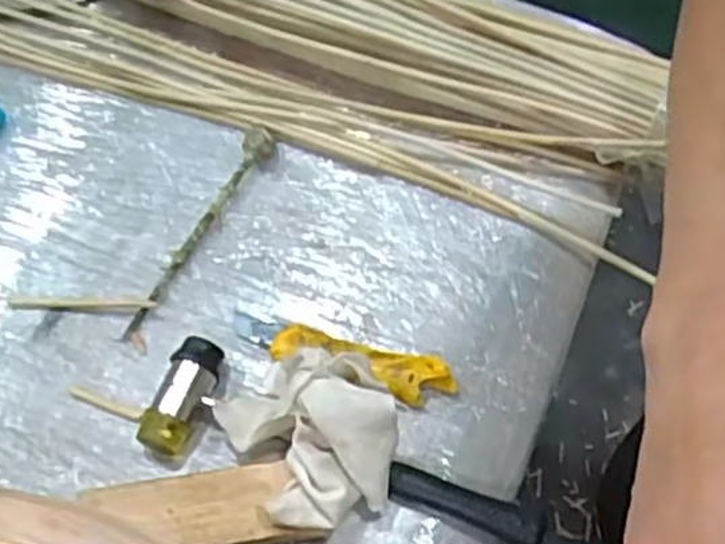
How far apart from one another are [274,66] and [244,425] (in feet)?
1.14

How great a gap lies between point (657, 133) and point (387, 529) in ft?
1.18

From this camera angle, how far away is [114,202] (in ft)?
2.33

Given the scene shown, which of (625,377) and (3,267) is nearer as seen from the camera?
(3,267)

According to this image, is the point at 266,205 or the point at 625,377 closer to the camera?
the point at 266,205

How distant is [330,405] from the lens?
54.3 centimetres

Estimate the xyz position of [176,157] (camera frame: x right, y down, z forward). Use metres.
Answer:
(-0.160, -0.098, 0.727)

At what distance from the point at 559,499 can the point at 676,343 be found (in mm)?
1044

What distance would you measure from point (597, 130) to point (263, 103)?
284 millimetres

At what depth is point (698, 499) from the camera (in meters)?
0.33

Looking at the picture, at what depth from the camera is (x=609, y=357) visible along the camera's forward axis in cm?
144.4

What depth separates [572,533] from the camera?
4.267 ft

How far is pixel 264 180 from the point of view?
2.350 ft

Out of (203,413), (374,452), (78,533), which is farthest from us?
(203,413)

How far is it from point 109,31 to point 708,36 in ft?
1.94

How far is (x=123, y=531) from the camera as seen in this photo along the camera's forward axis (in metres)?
0.45

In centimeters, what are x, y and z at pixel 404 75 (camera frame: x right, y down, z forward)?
(3.5, -16.7, 71.4)

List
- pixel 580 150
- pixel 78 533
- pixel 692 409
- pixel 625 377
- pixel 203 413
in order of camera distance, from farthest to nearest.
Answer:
pixel 625 377, pixel 580 150, pixel 203 413, pixel 78 533, pixel 692 409

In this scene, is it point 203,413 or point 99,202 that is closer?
point 203,413

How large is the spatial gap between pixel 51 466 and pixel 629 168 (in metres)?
0.51

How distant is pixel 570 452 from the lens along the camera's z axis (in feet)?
4.49

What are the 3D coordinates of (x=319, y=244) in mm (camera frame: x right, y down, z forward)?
(-35, -22, 685)

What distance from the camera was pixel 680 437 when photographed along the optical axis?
340 mm
